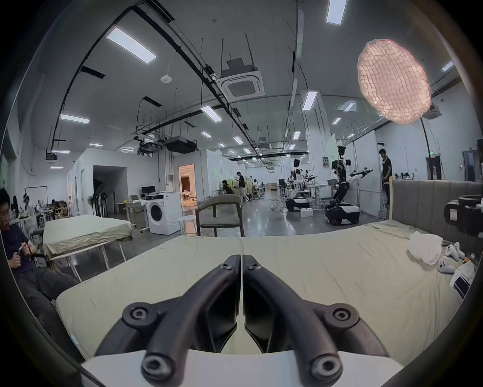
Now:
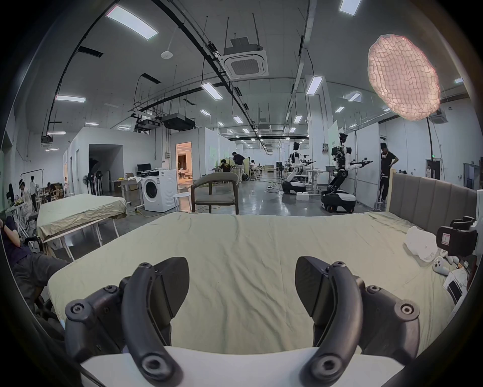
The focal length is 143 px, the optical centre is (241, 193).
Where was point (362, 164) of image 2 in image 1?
[363, 174]
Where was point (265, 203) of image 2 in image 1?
[270, 222]
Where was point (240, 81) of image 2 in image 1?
[238, 101]
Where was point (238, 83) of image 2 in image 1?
[236, 104]
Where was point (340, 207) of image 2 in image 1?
[344, 220]
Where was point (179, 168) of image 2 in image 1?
[183, 190]
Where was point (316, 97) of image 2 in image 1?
[312, 112]
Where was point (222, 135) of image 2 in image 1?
[224, 156]
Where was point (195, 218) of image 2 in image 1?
[201, 242]
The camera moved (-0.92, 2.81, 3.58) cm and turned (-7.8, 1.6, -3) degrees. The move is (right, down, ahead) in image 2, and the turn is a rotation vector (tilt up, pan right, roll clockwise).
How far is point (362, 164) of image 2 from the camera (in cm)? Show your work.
Match in image 1: (363, 174)
Lens distortion: too large to triangulate
Depth by eye ≈ 198.3 cm
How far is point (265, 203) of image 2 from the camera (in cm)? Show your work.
Match in image 1: (270, 222)
Lens distortion: small
Without the rotation = (270, 222) rotated by (7.8, -1.6, 3) degrees = (264, 203)
Disparity in x = 264 - 265 = -1 px, too small to triangulate
Depth by eye ≈ 330.7 cm
